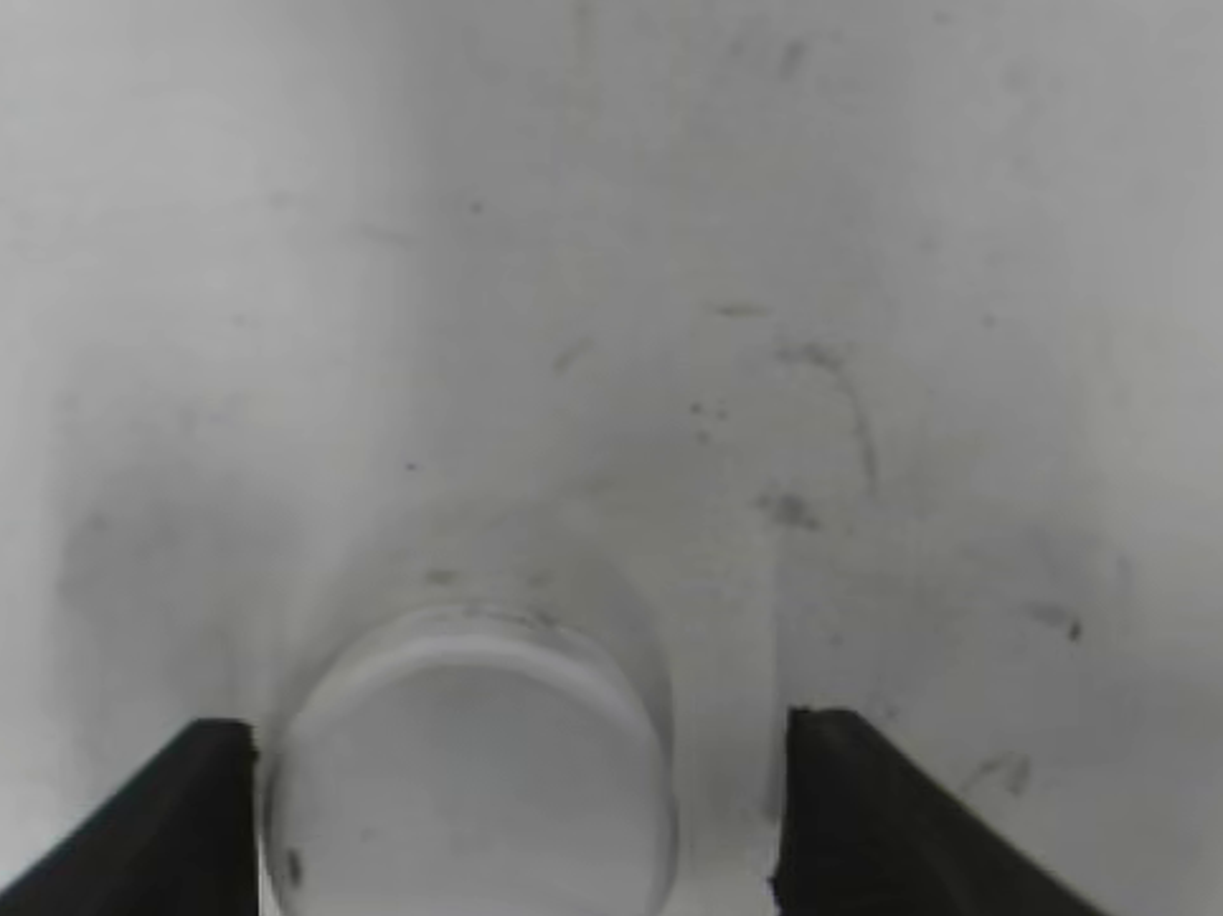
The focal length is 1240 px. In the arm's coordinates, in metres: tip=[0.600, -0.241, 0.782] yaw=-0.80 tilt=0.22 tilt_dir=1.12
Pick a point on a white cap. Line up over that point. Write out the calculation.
White cap: at (470, 810)
Spot straight below the gripper: (521, 806)
Gap right in the picture ≈ -0.004 m
Gap up in the picture ≈ 0.003 m
Picture right, in the arm's axes = (cos(yaw), sin(yaw)) = (cos(-0.80), sin(-0.80)) = (0.697, -0.717)
Picture up, in the arm's axes = (-sin(yaw), cos(yaw)) = (0.717, 0.697)
Move = gap right × picture right + gap up × picture up = -0.004 × (0.697, -0.717) + 0.003 × (0.717, 0.697) = (-0.001, 0.005) m
New position = tip + move = (0.600, -0.241) + (-0.001, 0.005) = (0.599, -0.236) m
Length of the move = √((-0.001)² + 0.005²) = 0.005 m
Lined up to begin with (within 0.02 m)? 0.005 < 0.02, so yes
